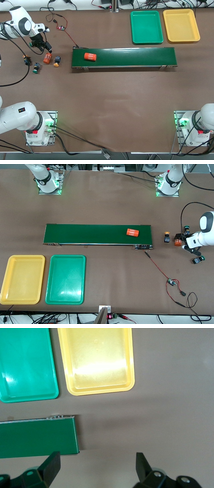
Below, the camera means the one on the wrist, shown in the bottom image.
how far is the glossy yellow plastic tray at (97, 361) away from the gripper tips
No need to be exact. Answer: That's about 17 inches.
